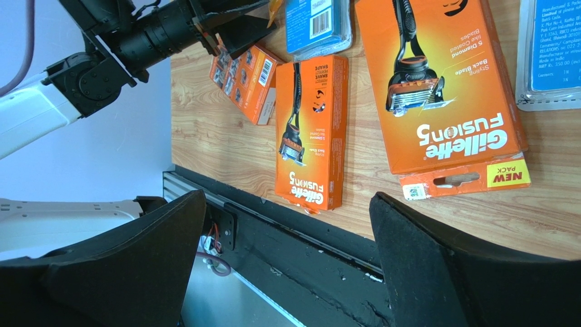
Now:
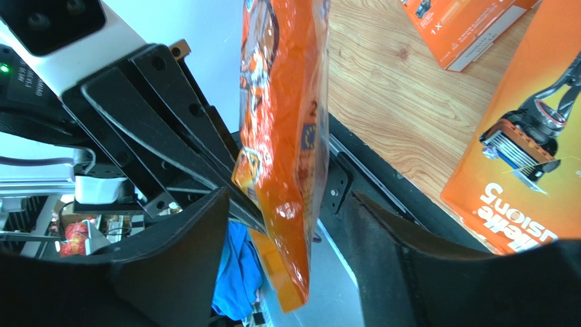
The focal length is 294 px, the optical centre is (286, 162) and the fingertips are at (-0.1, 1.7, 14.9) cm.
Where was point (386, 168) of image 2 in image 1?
[254, 199]
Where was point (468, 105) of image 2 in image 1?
[275, 141]
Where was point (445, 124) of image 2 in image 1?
[270, 155]
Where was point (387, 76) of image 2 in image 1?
[236, 140]
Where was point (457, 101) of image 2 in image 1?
[270, 140]
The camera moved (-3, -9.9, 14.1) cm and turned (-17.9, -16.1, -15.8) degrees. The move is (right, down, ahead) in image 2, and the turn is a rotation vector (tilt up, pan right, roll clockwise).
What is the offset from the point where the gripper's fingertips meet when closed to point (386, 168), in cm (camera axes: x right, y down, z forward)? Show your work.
Match in image 1: (254, 199)
Lens distortion: small
Corrected for the turn = (254, 199) rotated by (17.9, 16.1, 15.8) degrees = (341, 108)
Disparity in y = 108 - 168 = -60 px
Pixels from centre = 108 - 162 = -54 px
Depth = (focal length * move down - pixels from centre * move ahead) / disparity = (294 * (-9.9) - (-54) * 14.1) / (-60) = (-2910.6 - (-761.4)) / (-60) = -2149.2 / (-60) = 35.8 cm
Right of the camera = (x - centre x) * depth / focal length = (386 - 286) * 35.8 / 294 = 12.2 cm
Down from the camera = (y - centre y) * depth / focal length = (168 - 162) * 35.8 / 294 = 0.7 cm
From the fingertips = (right, down, depth) - fingertips = (12.2, 0.7, 35.8) - (-0.1, 1.7, 14.9) = (12.3, -1.0, 20.9) cm
Between the fingers? no
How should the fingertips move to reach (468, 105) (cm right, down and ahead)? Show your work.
Match in image 1: (275, 141)
Lens distortion: small
Corrected for the turn = (275, 141) rotated by (17.9, 16.1, 15.8) degrees = (382, 51)
Disparity in x = 382 - 468 = -86 px
Pixels from centre = 382 - 286 = 96 px
Depth = (focal length * move right - pixels from centre * move ahead) / disparity = (294 * (-3) - 96 * 14.1) / (-86) = (-882 - 1353.6) / (-86) = -2235.6 / (-86) = 26.0 cm
Right of the camera: about 16.3 cm
Down from the camera: about -5.1 cm
From the fingertips = (right, down, depth) - fingertips = (16.3, -5.1, 26.0) - (-0.1, 1.7, 14.9) = (16.4, -6.8, 11.1) cm
Between the fingers? no
